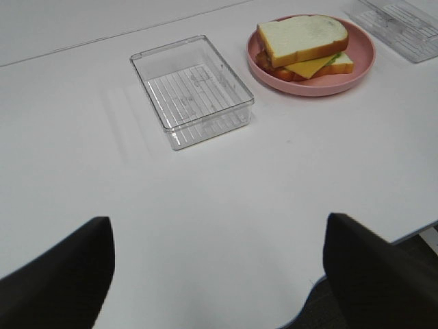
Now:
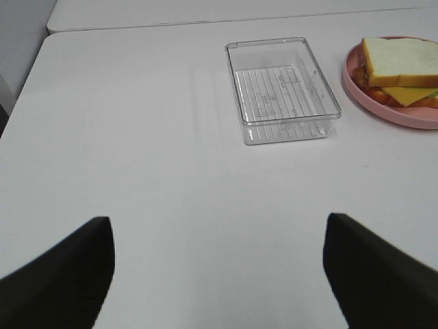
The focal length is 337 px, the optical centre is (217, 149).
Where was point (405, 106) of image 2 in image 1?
[308, 78]
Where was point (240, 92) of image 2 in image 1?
[156, 101]
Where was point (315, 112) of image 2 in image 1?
[232, 103]
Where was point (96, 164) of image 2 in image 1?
[20, 214]
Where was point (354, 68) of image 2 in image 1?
[257, 54]
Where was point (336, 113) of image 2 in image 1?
[250, 99]
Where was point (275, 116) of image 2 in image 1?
[196, 116]
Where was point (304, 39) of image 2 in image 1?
[204, 36]
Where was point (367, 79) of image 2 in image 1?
[270, 62]
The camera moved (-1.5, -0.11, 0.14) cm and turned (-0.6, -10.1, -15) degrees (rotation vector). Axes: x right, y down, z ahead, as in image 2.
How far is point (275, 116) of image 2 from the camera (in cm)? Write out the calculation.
Match in image 1: (196, 116)
Lens distortion: small
With the camera's turn undone = (196, 116) rotated by (0.6, 10.1, 15) degrees = (265, 116)
Shift in x = 265 - 275 = -10 px
Pixels from centre = 265 - 217 = 48 px
Depth = (focal length * move right - pixels from centre * move ahead) / shift = (337 * (-1.5) - 48 * 0.14) / (-10) = (-505.5 - 6.72) / (-10) = -512.22 / (-10) = 51.2 cm
